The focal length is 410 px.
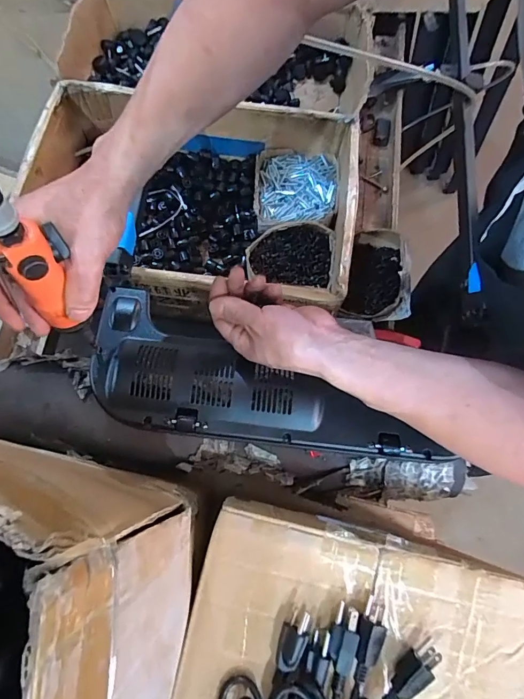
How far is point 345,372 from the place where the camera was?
390 mm

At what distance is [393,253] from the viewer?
0.78 m

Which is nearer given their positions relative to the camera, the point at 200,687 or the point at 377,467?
the point at 200,687

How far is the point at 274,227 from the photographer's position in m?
0.71

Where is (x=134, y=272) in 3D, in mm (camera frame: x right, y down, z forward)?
(-182, -111, 571)

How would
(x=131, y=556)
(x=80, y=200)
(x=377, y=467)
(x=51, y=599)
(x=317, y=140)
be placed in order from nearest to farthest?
1. (x=51, y=599)
2. (x=131, y=556)
3. (x=80, y=200)
4. (x=377, y=467)
5. (x=317, y=140)

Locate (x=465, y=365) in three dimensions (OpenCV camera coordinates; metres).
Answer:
(0.191, 0.015, 0.387)

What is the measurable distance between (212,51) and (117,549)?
366 mm

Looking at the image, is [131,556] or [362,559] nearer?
[131,556]

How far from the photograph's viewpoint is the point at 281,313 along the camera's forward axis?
403 mm

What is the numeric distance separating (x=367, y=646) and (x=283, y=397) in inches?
9.74

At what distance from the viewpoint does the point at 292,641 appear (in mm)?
393

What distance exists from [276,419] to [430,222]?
1548 millimetres

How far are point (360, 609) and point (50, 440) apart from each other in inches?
15.88

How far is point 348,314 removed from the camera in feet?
2.38

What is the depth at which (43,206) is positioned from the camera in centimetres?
31.2

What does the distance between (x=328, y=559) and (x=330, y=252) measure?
1.582 feet

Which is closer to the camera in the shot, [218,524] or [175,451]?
[218,524]

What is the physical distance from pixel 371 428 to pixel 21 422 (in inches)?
16.85

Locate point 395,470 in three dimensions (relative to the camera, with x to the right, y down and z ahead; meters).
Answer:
(0.166, 0.149, 0.513)

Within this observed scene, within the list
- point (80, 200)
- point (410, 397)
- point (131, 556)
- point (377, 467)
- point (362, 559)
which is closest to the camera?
point (131, 556)

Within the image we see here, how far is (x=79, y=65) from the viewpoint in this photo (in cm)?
88.7

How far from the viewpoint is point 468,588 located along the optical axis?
419mm
